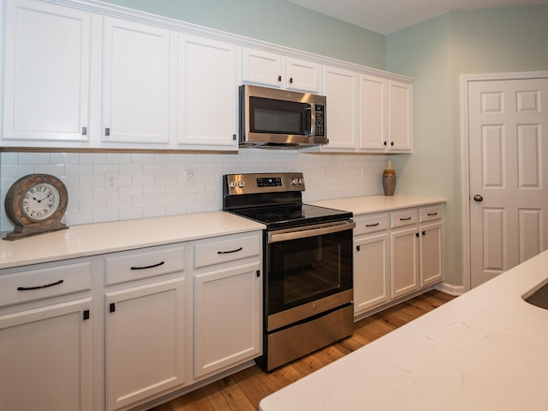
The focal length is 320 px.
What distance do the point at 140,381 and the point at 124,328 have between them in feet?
0.98

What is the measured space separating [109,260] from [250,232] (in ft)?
2.54

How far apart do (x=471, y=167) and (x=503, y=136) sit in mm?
380

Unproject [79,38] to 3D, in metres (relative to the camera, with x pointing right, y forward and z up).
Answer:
(-1.03, 1.69, 0.88)

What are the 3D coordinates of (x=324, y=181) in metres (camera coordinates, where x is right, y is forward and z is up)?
(0.49, 3.17, 0.24)

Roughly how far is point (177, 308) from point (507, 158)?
10.5ft

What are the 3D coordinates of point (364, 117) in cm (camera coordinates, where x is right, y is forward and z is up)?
(84, 302, 81)

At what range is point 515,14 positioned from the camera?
10.0 feet

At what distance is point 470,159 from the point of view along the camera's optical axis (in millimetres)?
3205

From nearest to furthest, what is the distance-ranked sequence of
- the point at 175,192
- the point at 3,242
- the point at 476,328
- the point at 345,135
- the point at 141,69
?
the point at 476,328 < the point at 3,242 < the point at 141,69 < the point at 175,192 < the point at 345,135

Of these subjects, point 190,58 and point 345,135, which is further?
point 345,135

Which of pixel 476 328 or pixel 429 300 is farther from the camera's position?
pixel 429 300

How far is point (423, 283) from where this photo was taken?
10.2 feet

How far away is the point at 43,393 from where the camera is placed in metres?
1.36

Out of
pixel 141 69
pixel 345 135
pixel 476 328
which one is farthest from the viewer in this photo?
pixel 345 135

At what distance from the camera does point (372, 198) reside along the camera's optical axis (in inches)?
133

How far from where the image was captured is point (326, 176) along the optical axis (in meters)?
3.19

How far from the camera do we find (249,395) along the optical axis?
1837 millimetres

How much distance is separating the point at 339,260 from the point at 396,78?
2.05 meters

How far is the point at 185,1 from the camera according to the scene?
234 cm

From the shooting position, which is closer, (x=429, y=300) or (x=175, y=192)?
(x=175, y=192)

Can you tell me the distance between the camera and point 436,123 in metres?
3.31

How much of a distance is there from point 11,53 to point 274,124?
59.8 inches
